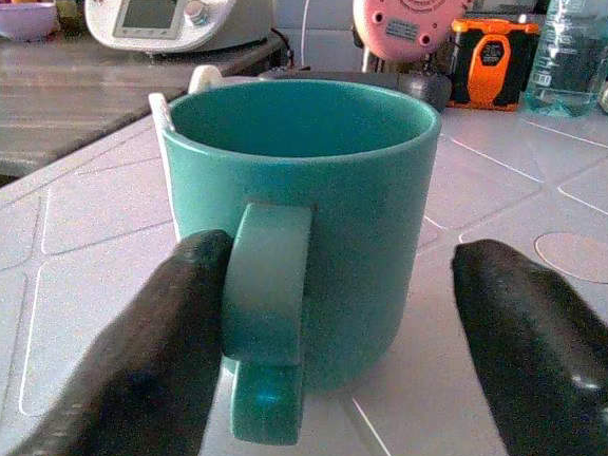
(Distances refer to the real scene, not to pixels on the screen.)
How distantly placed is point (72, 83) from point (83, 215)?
38.8 centimetres

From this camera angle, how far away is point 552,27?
0.410 m

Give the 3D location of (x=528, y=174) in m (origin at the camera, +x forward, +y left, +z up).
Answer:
(0.314, -0.165, 0.039)

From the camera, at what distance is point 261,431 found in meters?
0.091

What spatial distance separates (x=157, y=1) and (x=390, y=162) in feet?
2.341

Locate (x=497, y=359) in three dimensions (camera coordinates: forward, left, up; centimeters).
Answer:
(7.7, -3.5, -2.4)

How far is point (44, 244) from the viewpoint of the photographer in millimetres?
232

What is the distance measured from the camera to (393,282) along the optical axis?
0.413 ft

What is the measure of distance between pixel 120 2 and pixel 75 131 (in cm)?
41.1

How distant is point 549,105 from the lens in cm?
43.4

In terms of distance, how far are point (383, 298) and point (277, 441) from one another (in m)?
0.051

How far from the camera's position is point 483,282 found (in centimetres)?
8.3

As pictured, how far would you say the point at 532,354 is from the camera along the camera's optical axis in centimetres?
6.6

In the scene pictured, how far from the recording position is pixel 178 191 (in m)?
0.111

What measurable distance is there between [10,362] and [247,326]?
13.7 centimetres

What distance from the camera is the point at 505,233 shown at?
243mm

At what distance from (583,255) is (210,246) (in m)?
0.218

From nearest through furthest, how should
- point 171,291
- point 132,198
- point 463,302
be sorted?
point 171,291, point 463,302, point 132,198

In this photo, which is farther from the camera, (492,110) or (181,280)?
(492,110)

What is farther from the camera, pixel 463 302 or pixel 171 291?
pixel 463 302

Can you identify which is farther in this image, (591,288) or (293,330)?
(591,288)

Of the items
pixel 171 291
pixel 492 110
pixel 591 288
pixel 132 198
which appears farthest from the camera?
pixel 492 110

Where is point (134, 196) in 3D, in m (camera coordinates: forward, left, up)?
(0.281, 0.112, 0.021)
